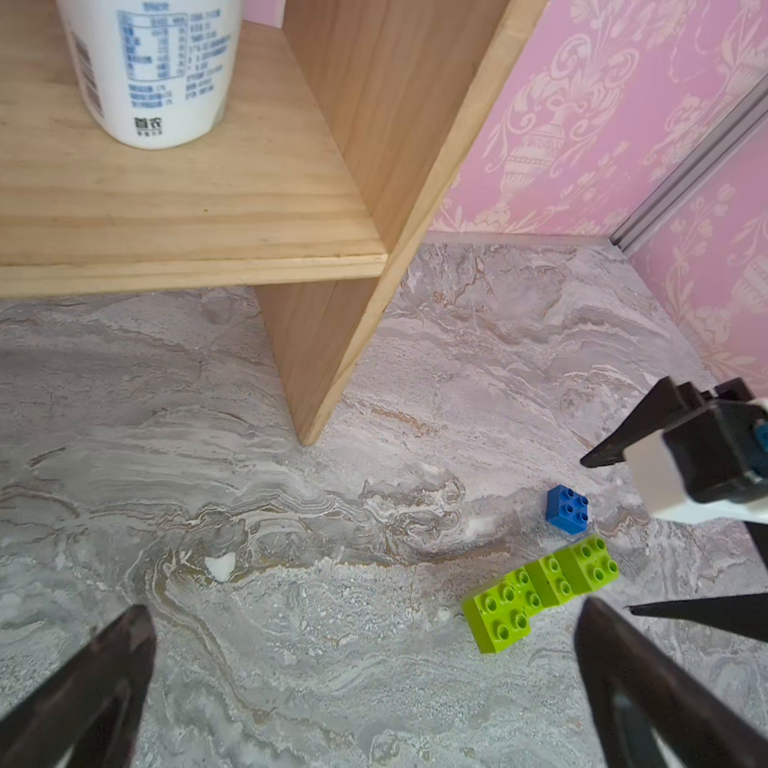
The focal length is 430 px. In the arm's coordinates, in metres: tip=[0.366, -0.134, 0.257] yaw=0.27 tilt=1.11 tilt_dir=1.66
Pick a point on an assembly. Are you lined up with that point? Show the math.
Assembly: pixel (543, 591)
Going straight down, the gripper lands at: (243, 675)
Error right in the image ~ 0.213 m
Error up in the image ~ 0.051 m
Image right, in the arm's axes = (cos(yaw), sin(yaw)) = (cos(0.27), sin(0.27)) = (0.964, 0.267)
Image up, in the arm's axes = (-sin(yaw), cos(yaw)) = (-0.267, 0.964)
Move = error right * image right + error up * image up = 0.213 * (0.964, 0.267) + 0.051 * (-0.267, 0.964) = (0.192, 0.106) m
Target = tip + move = (0.366, -0.134) + (0.192, 0.106) = (0.558, -0.028) m
Length of the move = sqrt(0.192**2 + 0.106**2) = 0.219 m
Lined up (within 0.02 m)? 0.219 >= 0.02, so no
